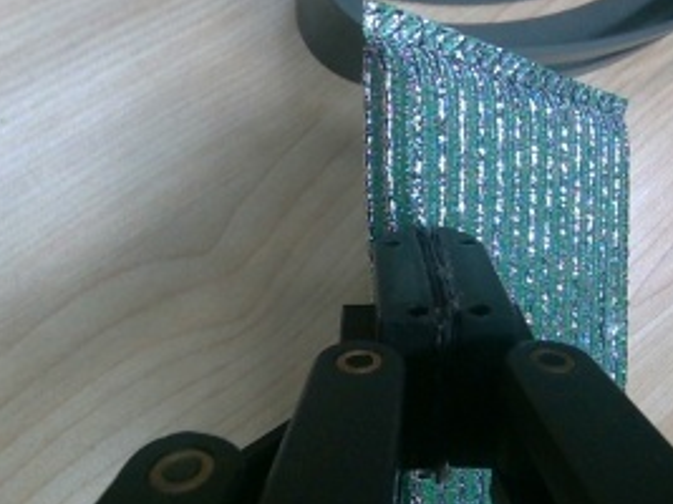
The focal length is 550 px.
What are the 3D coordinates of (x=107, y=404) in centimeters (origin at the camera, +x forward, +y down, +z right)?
(18.0, 4.9, -7.3)

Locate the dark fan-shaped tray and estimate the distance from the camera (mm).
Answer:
(470, 18), 207 mm

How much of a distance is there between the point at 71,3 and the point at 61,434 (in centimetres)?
13.8

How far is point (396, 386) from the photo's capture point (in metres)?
0.068

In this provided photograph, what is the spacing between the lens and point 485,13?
0.209 meters

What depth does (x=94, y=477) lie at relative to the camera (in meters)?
0.178

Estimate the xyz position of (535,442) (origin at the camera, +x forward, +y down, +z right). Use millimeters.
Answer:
(63, 22, 24)

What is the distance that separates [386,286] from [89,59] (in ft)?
0.475

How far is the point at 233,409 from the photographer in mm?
186

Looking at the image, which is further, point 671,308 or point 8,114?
point 671,308

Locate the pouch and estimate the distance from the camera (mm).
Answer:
(520, 192), 150 mm

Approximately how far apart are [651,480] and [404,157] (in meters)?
0.089

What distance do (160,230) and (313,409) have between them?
0.135 metres

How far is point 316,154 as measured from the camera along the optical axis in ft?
0.640

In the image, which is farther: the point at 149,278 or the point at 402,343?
the point at 149,278

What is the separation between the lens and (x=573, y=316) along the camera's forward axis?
16.1cm

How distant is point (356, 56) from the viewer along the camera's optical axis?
188mm

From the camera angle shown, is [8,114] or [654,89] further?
[654,89]

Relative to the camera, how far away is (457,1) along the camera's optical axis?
0.677ft
